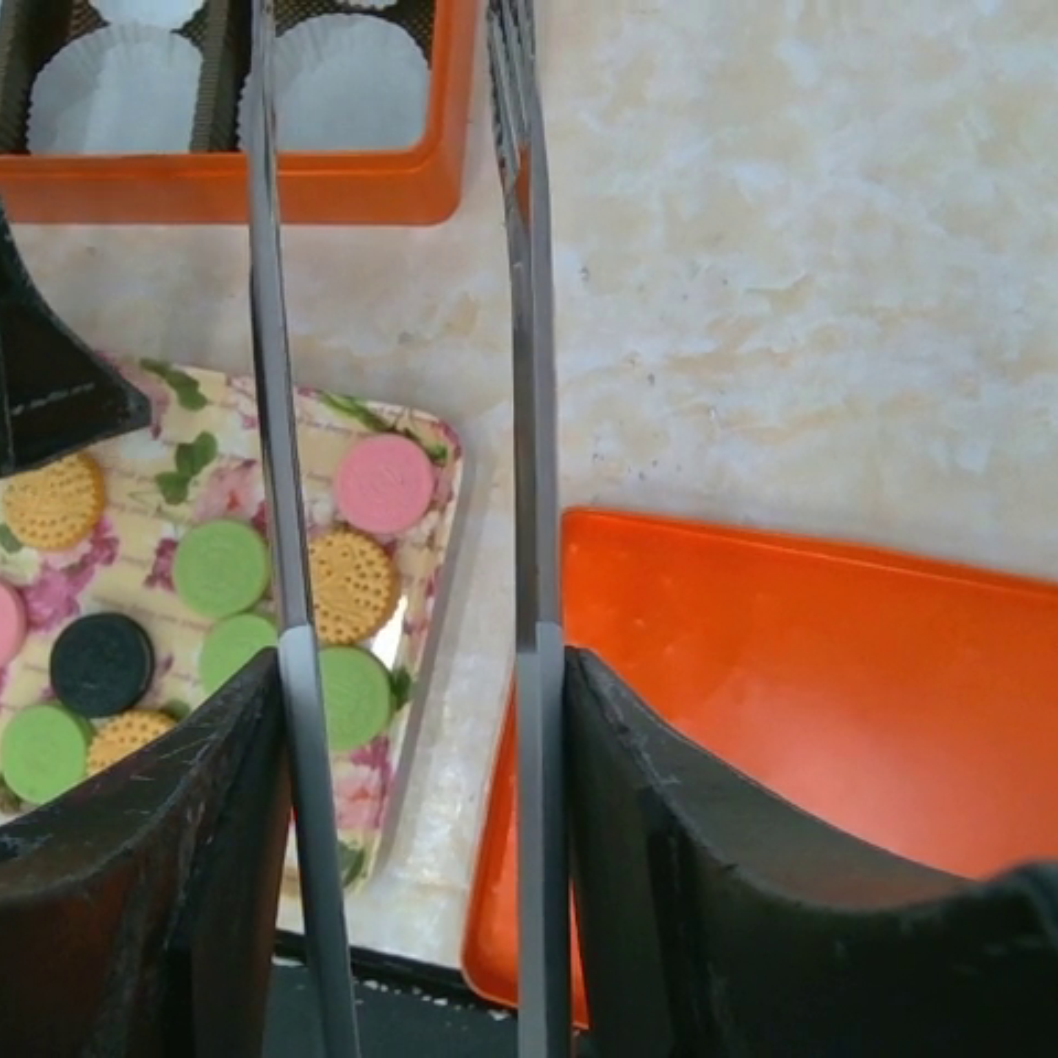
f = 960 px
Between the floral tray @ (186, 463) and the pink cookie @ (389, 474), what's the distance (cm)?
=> 9.8 cm
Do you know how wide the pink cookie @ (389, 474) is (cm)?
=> 4.4 cm
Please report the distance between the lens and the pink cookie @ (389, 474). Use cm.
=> 41.7 cm
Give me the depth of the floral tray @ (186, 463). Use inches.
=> 17.3 in
